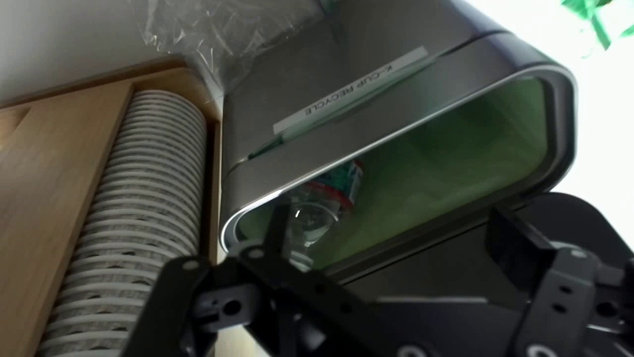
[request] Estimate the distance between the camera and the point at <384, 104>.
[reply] Around 227 mm.
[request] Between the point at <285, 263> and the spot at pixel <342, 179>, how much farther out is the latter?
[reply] Around 176 mm.
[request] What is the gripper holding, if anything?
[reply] Nothing that can be seen
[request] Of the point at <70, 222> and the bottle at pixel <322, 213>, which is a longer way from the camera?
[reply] The bottle at pixel <322, 213>.
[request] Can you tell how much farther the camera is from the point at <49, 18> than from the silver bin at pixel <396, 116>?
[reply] Around 109 mm.
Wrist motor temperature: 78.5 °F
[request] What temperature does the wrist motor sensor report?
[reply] The wrist motor sensor reports 78.5 °F.
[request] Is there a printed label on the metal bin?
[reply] Yes, there is.
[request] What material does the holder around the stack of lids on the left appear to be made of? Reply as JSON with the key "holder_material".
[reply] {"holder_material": "wood"}
